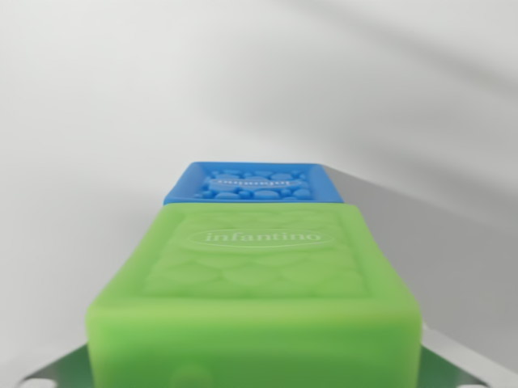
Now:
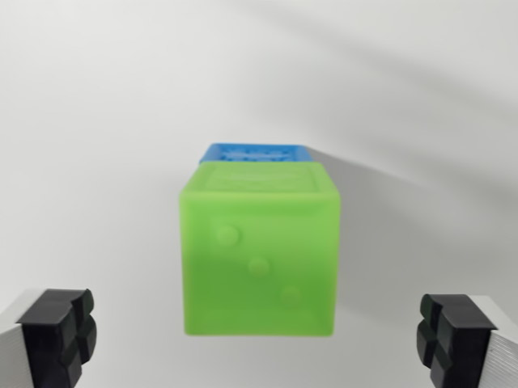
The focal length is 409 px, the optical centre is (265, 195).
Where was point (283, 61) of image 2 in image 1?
[292, 45]
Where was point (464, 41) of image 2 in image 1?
out of view
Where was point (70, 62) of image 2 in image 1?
out of view
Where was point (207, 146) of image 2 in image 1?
[185, 168]
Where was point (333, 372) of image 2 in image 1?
out of view
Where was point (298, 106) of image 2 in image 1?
[313, 110]
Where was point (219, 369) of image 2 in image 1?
out of view
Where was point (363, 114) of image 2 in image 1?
[406, 121]
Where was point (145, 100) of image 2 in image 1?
[95, 103]
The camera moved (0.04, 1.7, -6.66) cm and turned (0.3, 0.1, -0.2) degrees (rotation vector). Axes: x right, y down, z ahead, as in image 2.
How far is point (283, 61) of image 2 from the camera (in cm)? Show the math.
In image 1: (292, 45)
Lens distortion: small
Without the rotation = (292, 45) rotated by (-0.3, -0.1, 0.2) degrees = (292, 48)
Parallax in y = 48 − 61 = -13 px
Pixels from centre = 48 − 195 = -147 px
Depth = (focal length × move down − pixels from centre × move ahead) ÷ parallax = (409 × 1.7 − (-147) × (-6.66)) ÷ (-13) = (695.3 − 979.02) ÷ (-13) = -283.72 ÷ (-13) = 21.8 cm
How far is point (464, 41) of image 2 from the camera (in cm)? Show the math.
In image 1: out of view, so can't triangulate
Estimated depth ≈ 21.6 cm
